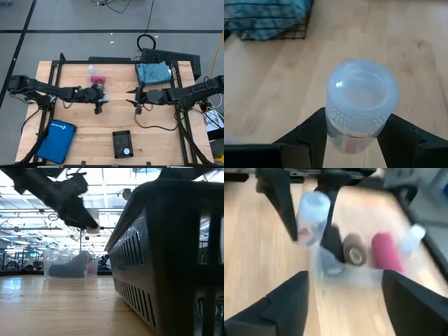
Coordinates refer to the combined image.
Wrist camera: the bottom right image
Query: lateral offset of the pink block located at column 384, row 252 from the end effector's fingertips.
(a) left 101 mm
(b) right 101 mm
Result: b
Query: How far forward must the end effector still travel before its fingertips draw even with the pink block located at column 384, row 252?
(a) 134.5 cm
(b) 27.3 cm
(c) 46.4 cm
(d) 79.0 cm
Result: b
